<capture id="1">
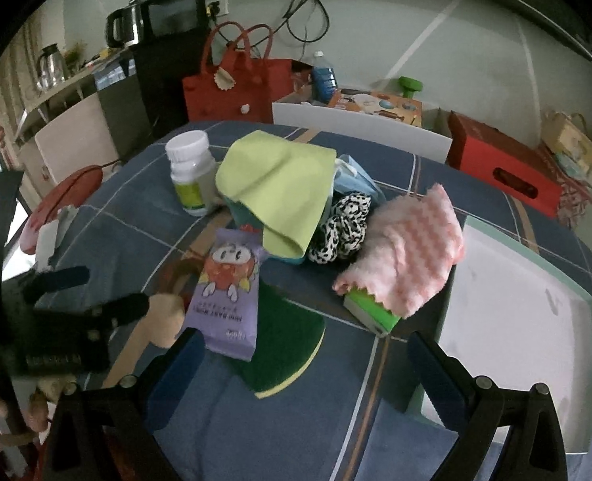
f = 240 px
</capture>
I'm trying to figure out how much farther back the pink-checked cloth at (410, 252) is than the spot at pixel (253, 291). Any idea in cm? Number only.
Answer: 4.2
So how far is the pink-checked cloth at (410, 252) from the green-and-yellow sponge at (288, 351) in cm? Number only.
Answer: 13.3
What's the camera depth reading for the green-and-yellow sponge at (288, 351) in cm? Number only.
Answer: 15.3
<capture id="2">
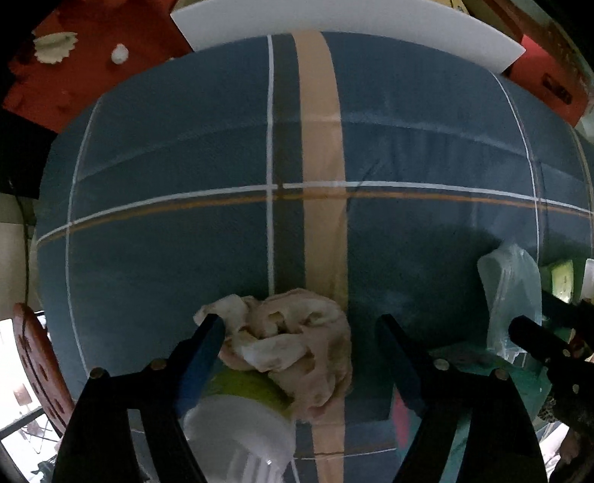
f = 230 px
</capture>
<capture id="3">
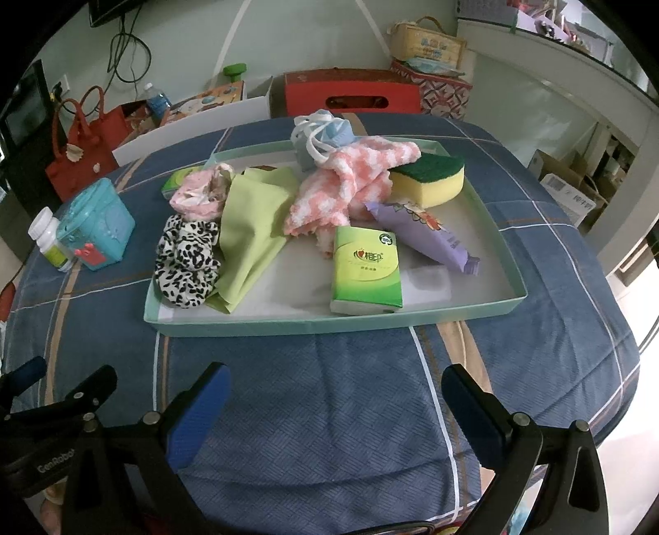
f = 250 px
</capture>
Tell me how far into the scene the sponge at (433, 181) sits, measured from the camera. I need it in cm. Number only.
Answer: 18.5
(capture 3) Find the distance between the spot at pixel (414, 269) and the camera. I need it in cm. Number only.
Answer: 19.7
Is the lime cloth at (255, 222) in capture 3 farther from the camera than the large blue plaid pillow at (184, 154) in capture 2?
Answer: Yes
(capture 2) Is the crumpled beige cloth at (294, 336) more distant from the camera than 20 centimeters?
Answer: No
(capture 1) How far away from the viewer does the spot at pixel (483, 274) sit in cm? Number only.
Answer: 21.4
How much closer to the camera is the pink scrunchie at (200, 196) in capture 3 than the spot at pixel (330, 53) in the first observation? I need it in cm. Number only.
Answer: 40.0
